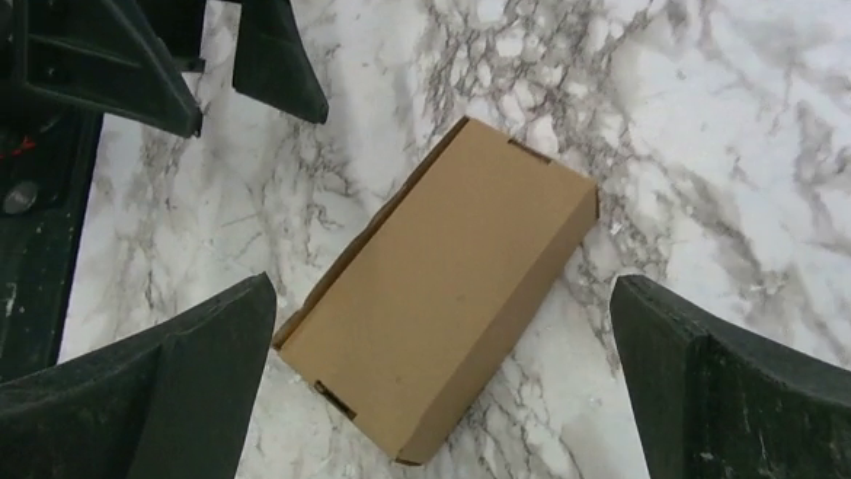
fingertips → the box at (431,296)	164 mm
